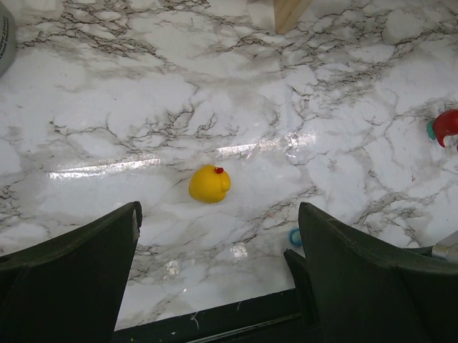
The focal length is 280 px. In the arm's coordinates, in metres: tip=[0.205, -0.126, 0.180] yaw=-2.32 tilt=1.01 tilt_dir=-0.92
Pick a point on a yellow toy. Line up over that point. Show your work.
Yellow toy: pixel (210, 182)
Spot straight below the gripper: (186, 208)
Error right in the image ≈ 0.017 m
Error up in the image ≈ 0.024 m
Image right, in the arm's axes = (cos(yaw), sin(yaw)) = (cos(-2.32), sin(-2.32)) = (-0.681, -0.732)
Image up, in the arm's axes = (-sin(yaw), cos(yaw)) = (0.732, -0.681)
Move = error right * image right + error up * image up = 0.017 * (-0.681, -0.732) + 0.024 * (0.732, -0.681) = (0.006, -0.029) m
Target = tip + move = (0.205, -0.126) + (0.006, -0.029) = (0.211, -0.155) m
Length of the move = sqrt(0.006^2 + (-0.029)^2) = 0.030 m
Lined up before the move (within 0.02 m)? 0.030 >= 0.02, so no
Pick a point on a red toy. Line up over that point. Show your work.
Red toy: pixel (444, 126)
Spot straight below the gripper: (186, 208)
Error right in the image ≈ 0.340 m
Error up in the image ≈ 0.106 m
Image right, in the arm's axes = (cos(yaw), sin(yaw)) = (cos(-2.32), sin(-2.32)) = (-0.681, -0.732)
Image up, in the arm's axes = (-sin(yaw), cos(yaw)) = (0.732, -0.681)
Move = error right * image right + error up * image up = 0.340 * (-0.681, -0.732) + 0.106 * (0.732, -0.681) = (-0.154, -0.321) m
Target = tip + move = (0.205, -0.126) + (-0.154, -0.321) = (0.051, -0.447) m
Length of the move = sqrt((-0.154)^2 + (-0.321)^2) = 0.356 m
Lined up before the move (within 0.02 m)? 0.356 >= 0.02, so no
